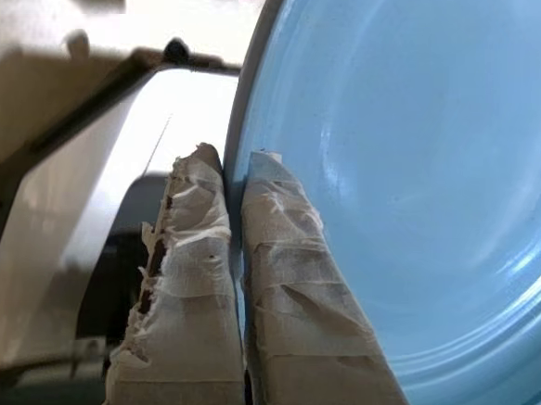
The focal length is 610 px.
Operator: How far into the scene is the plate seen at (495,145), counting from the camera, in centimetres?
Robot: 20.2
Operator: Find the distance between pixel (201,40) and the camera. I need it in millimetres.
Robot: 752
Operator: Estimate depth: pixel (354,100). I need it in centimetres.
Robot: 17.0
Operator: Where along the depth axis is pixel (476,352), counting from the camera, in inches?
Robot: 8.8
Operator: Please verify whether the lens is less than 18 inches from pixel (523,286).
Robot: Yes.
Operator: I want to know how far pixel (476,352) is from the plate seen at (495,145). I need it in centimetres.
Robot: 7.4
